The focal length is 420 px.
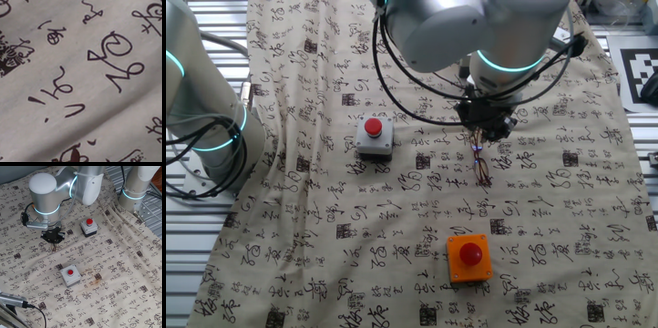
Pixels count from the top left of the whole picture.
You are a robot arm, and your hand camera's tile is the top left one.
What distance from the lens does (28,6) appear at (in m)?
0.326

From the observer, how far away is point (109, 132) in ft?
1.020

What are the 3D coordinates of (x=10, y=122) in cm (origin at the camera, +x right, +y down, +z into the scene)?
(-5.2, 3.1, 31.3)

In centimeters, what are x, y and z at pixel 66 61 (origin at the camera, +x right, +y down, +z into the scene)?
(-1.1, -1.5, 31.9)

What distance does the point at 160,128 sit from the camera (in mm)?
310

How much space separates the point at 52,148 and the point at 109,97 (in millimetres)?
56

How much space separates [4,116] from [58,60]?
0.059 metres

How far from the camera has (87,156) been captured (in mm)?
310

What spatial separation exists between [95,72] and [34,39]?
0.053m

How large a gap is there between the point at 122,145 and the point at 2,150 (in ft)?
0.289

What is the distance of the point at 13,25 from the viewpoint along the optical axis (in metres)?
0.324

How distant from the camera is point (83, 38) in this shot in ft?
1.055

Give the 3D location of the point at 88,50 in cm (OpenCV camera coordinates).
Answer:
(0.6, -2.3, 32.0)

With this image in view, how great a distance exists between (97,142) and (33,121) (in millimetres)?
50

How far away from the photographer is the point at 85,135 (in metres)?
0.311

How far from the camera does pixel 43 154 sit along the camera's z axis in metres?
0.309

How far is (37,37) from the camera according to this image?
1.058ft
